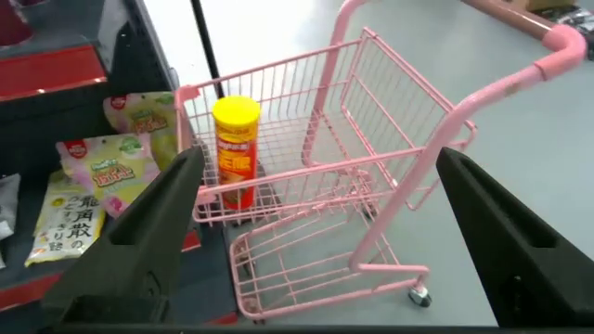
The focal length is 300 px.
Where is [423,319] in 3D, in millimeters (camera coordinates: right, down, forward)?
(452, 533, 1063)

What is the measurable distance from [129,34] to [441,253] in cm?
126.9

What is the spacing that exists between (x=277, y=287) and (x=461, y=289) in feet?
2.27

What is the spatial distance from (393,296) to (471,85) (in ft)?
5.15

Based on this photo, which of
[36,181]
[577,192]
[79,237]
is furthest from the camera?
[577,192]

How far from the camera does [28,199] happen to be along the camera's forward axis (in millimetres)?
722

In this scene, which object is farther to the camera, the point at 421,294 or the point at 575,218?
the point at 575,218

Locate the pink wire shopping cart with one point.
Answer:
(407, 159)

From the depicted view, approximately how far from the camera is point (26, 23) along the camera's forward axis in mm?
354

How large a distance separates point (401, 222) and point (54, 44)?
4.144 ft

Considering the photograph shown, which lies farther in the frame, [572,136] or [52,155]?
[572,136]

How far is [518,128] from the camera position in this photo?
1.67m

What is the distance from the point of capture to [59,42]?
34.5 cm

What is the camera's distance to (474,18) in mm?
2597

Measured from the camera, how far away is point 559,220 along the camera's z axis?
1323 mm

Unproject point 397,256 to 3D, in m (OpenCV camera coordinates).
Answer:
(0.410, 0.355, 1.209)

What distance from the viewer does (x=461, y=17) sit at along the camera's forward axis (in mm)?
2636

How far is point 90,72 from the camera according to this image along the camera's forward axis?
356mm
